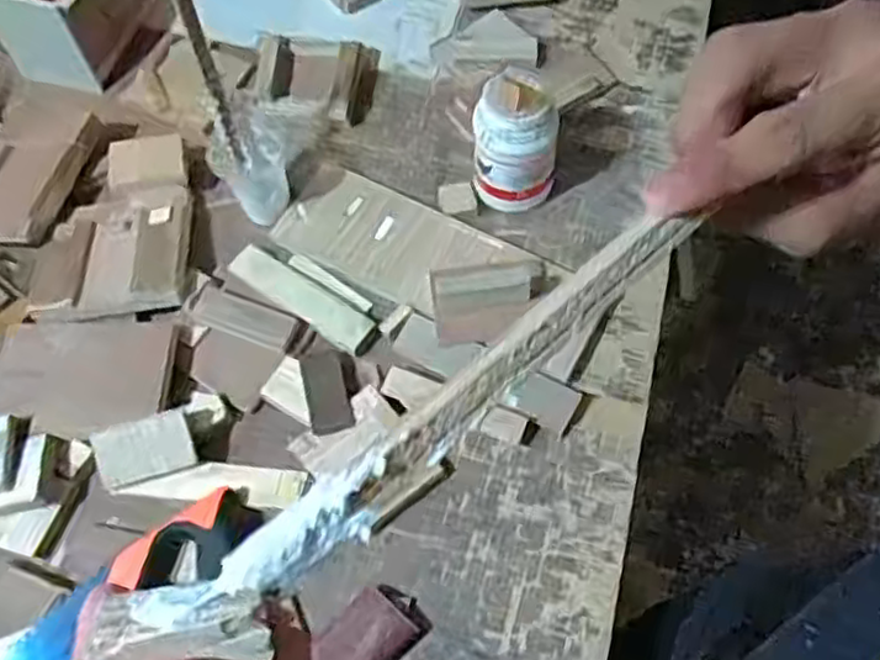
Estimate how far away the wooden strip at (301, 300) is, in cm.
77.0
